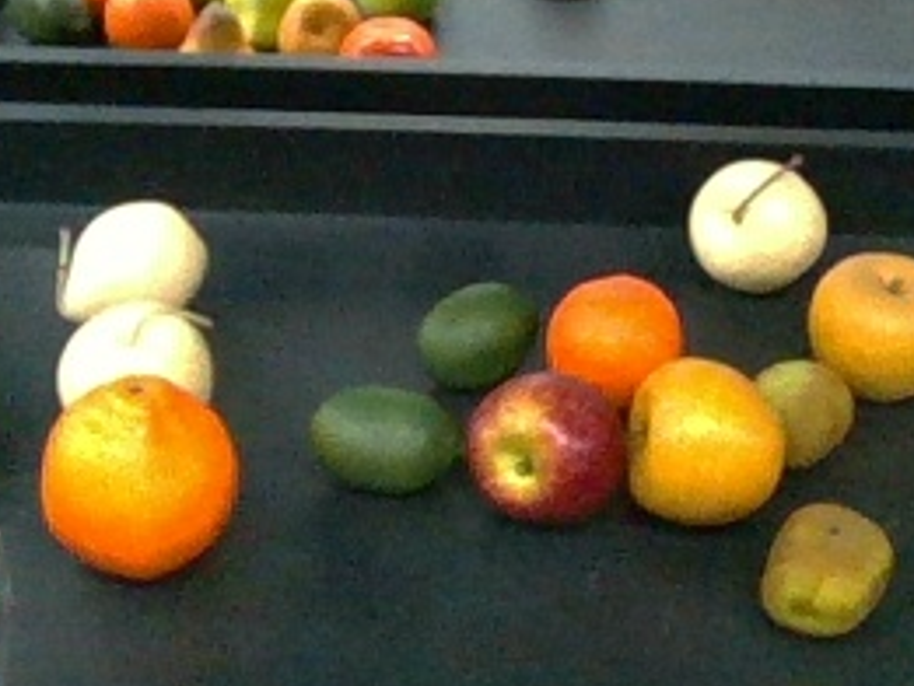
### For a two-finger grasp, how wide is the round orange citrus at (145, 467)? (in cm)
9.3 centimeters

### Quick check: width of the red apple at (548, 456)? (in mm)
81 millimeters

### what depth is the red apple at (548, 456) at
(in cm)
71.0 centimeters

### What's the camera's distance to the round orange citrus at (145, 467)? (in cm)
66.7 centimeters

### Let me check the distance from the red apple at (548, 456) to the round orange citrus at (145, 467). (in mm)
200 millimeters

